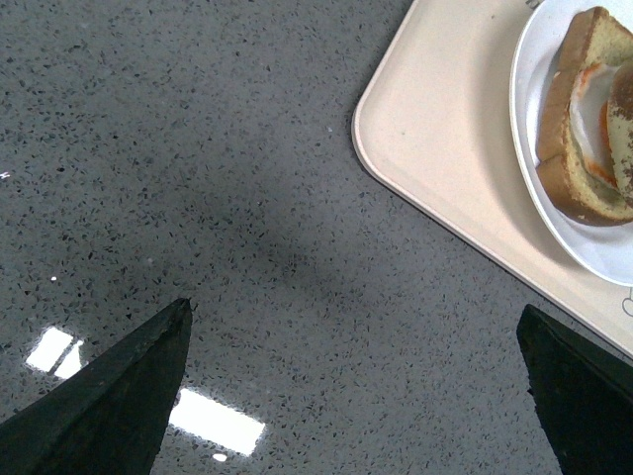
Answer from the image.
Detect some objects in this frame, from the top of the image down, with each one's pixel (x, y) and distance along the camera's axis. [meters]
1. bread slice: [592, 37], 0.271 m
2. bread slice: [620, 102], 0.243 m
3. beige cutting board: [432, 125], 0.260 m
4. white plate: [607, 252], 0.288 m

